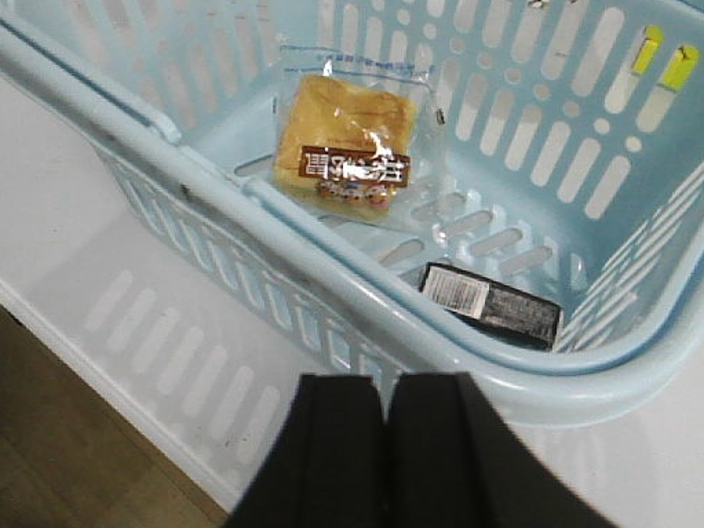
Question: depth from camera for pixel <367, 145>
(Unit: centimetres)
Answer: 39.3 centimetres, roughly.

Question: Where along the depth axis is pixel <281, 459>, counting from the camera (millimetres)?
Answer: Its depth is about 90 millimetres.

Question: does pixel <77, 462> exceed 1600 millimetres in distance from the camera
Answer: No

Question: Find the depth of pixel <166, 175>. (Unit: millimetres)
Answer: The camera is 228 millimetres from pixel <166, 175>.

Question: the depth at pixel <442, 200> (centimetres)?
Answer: 43.8 centimetres.

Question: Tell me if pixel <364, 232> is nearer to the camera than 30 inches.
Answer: Yes

